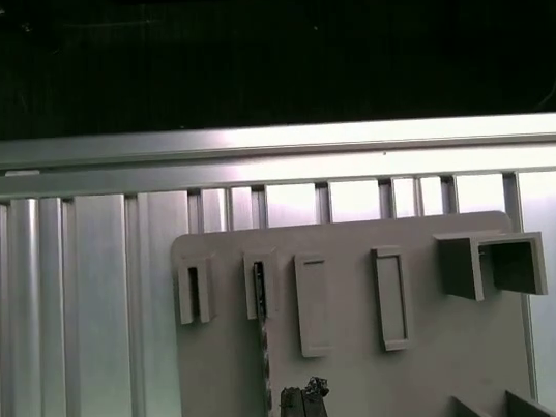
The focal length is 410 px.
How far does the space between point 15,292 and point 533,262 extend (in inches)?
11.66

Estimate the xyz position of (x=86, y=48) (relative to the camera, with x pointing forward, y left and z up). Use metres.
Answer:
(1.051, 0.491, 0.411)

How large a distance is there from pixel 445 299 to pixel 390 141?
103 millimetres

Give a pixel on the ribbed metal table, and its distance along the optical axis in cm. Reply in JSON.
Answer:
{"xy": [63, 333], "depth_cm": 24.2}

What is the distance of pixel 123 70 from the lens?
1.048 meters

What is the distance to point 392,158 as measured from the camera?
10.26 inches

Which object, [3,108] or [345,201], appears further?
[3,108]

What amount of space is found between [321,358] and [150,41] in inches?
40.65

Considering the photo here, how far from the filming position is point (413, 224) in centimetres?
25.1

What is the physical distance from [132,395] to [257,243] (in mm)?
119

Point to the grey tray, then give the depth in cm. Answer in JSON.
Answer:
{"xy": [426, 376], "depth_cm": 24.2}

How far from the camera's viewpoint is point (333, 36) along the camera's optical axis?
1086 millimetres

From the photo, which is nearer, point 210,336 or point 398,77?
point 210,336

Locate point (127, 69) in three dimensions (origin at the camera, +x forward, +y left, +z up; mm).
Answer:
(1048, 383, 354)

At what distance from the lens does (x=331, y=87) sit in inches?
41.80

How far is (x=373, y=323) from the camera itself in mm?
244

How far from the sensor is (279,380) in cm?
23.9

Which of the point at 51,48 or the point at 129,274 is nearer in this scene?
the point at 129,274

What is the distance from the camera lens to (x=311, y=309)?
0.770 ft
